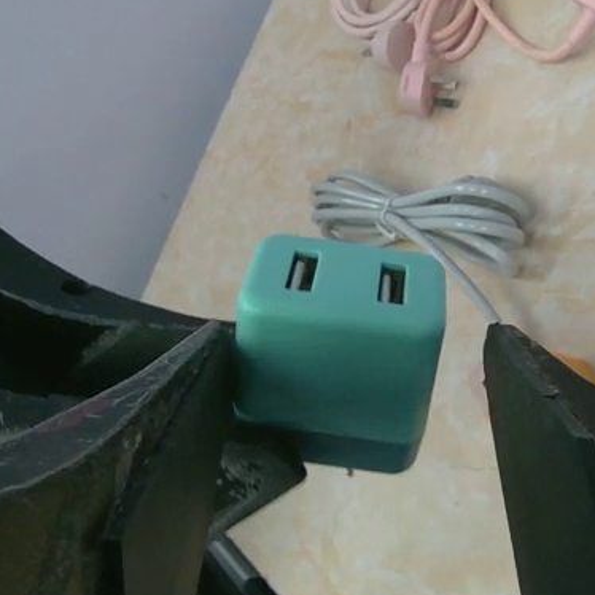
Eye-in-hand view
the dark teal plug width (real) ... 0.038 m
